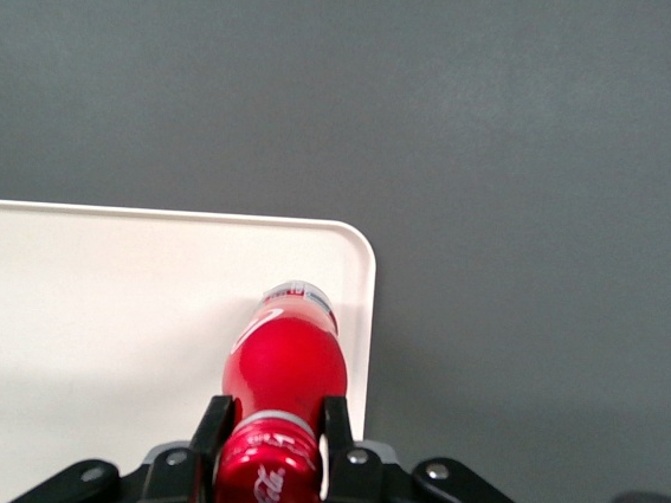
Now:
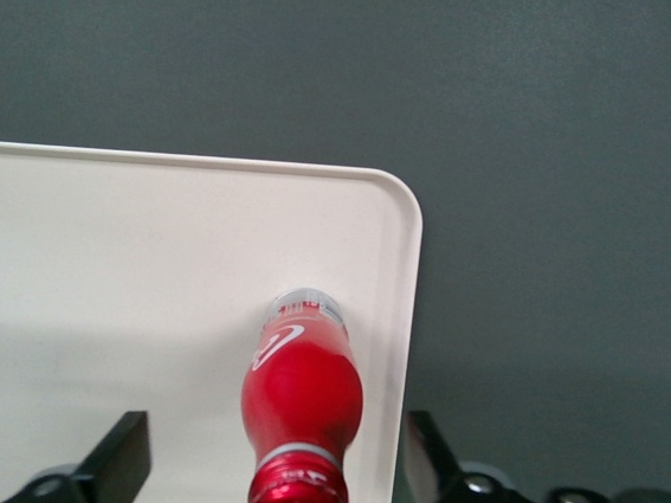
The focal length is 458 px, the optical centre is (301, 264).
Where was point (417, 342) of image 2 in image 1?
[375, 362]
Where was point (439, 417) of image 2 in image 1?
[396, 426]
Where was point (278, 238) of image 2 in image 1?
[259, 278]
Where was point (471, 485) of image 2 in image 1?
on the gripper
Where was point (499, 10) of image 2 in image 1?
[431, 96]
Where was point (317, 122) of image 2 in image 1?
[289, 184]
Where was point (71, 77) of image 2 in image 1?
[90, 149]
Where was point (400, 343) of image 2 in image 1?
[361, 364]
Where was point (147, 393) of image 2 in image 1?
[148, 410]
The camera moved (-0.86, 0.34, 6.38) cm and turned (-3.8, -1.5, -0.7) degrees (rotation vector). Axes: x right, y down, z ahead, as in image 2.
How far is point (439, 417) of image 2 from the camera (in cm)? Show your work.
Match in image 1: (396, 426)
Lens distortion: small
Without the rotation = (396, 426) rotated by (3.8, 1.5, 0.7) degrees = (405, 395)
Shift in x = 405 − 439 = -34 px
Pixels from centre = 405 − 301 = 104 px
Depth = (focal length × move right − pixels from centre × move ahead) ÷ shift = (458 × (-0.86) − 104 × 6.38) ÷ (-34) = (-393.88 − 663.52) ÷ (-34) = -1057.4 ÷ (-34) = 31.1 cm
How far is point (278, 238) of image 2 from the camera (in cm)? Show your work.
Match in image 1: (259, 278)
Lens distortion: small
Without the rotation = (259, 278) rotated by (3.8, 1.5, 0.7) degrees = (271, 247)
Shift in y = 247 − 238 = 9 px, too small to triangulate
Estimated depth ≈ 28.9 cm
